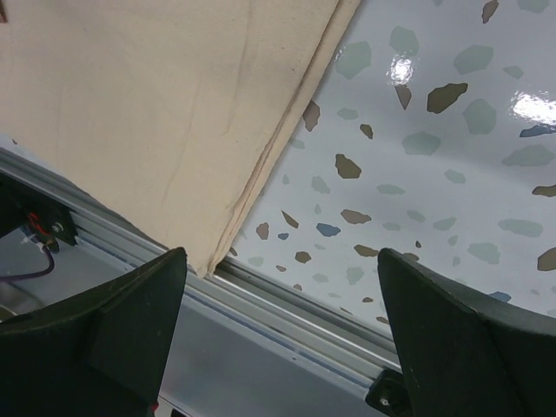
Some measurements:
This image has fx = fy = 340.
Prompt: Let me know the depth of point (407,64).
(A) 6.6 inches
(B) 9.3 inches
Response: A

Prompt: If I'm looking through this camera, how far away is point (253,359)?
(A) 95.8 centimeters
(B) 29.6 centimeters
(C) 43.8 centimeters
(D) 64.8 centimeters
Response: C

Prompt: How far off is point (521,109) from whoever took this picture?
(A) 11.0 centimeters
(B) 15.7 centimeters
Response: B

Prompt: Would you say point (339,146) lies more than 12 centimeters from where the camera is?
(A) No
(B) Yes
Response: B

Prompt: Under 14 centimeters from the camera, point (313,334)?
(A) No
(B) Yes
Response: A

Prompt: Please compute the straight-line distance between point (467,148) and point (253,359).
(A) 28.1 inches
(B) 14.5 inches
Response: B

